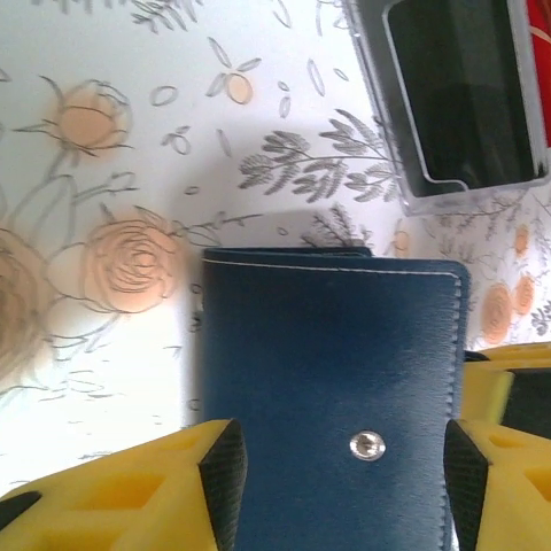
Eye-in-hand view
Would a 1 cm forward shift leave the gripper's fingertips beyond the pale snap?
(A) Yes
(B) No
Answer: (B) No
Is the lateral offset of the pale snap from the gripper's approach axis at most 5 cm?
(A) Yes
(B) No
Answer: (A) Yes
